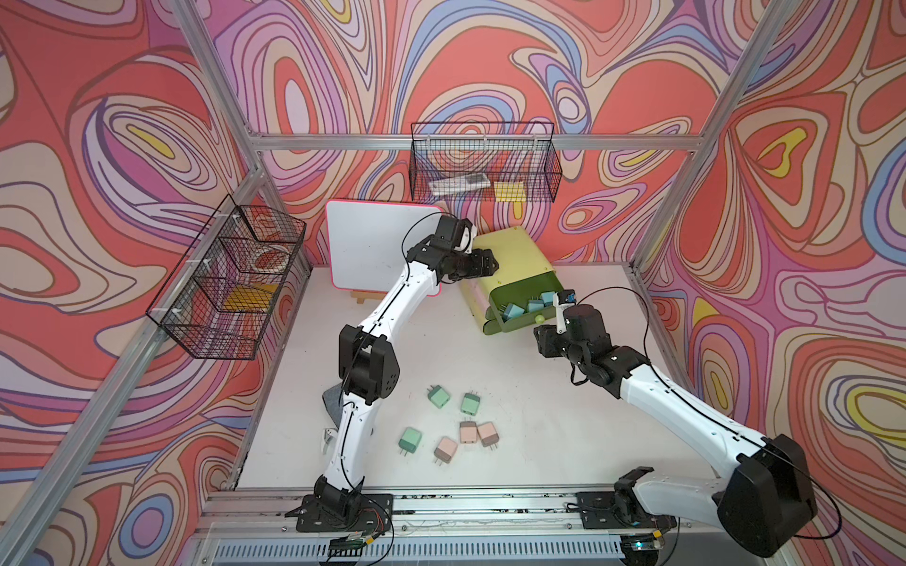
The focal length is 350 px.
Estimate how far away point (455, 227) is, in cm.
73.8
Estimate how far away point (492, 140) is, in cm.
88.6
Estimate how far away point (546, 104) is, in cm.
86.8
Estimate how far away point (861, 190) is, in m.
0.57
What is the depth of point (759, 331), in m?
0.75
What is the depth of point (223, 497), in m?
0.79
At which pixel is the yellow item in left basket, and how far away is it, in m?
(240, 297), 0.727 m
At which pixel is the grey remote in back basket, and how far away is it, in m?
(459, 183), 0.905 m
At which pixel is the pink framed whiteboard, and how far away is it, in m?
(368, 244), 1.041 m
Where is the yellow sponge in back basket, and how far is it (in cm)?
(515, 190), 92.8 cm
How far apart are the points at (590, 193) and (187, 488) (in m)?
1.25
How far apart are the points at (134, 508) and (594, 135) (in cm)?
125.6
